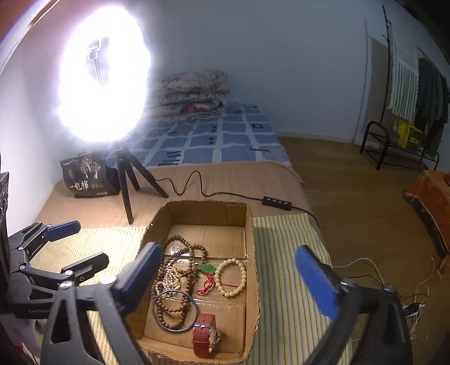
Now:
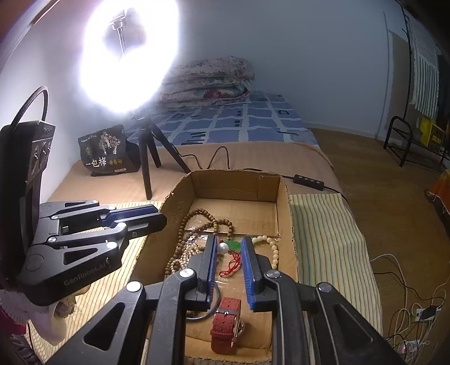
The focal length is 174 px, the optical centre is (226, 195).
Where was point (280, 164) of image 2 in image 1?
[250, 186]
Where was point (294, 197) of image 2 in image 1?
[262, 220]
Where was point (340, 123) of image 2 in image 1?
[316, 130]
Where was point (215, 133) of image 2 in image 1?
[189, 153]
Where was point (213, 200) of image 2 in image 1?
[188, 225]
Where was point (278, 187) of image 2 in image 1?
[245, 215]
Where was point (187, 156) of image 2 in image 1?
[163, 180]
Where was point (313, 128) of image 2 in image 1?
[289, 137]
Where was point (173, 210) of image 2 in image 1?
[153, 238]
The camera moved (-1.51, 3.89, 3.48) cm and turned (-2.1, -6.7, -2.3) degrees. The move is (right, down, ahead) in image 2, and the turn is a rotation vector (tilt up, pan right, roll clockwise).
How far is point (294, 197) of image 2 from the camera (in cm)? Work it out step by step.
Same point in image 1: (262, 220)
Lens distortion: too large to triangulate
Estimated depth ~ 31.4 cm
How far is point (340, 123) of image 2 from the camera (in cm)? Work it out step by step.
Same point in image 1: (316, 130)
Lens distortion: too large to triangulate
Estimated depth ~ 132.9 cm
